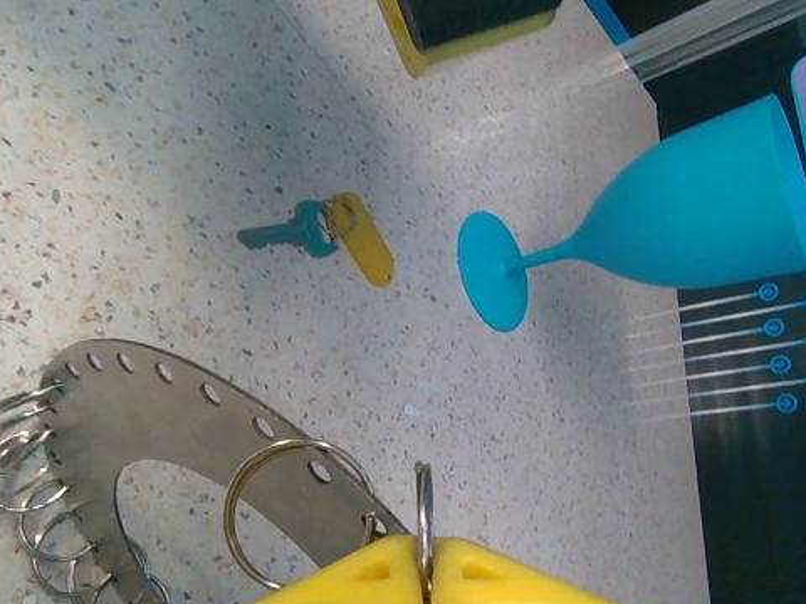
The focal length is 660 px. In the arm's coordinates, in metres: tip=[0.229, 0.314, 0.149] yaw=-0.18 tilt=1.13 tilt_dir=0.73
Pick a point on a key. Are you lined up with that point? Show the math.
Key: at (303, 230)
Where the gripper would land if it went straight down: (20, 566)
Offset right in the image ≈ 0.086 m
Offset up in the image ≈ 0.134 m
Image right, in the arm's axes = (cos(yaw), sin(yaw)) = (cos(-0.18), sin(-0.18)) = (0.984, -0.179)
Image up, in the arm's axes = (-sin(yaw), cos(yaw)) = (0.179, 0.984)
Move = offset right × image right + offset up × image up = 0.086 × (0.984, -0.179) + 0.134 × (0.179, 0.984) = (0.109, 0.116) m
Goal = tip + move = (0.229, 0.314) + (0.109, 0.116) = (0.338, 0.430) m
Length of the move = √(0.109² + 0.116²) = 0.159 m
Lined up (within 0.02 m)? 0.159 ≥ 0.02, so no
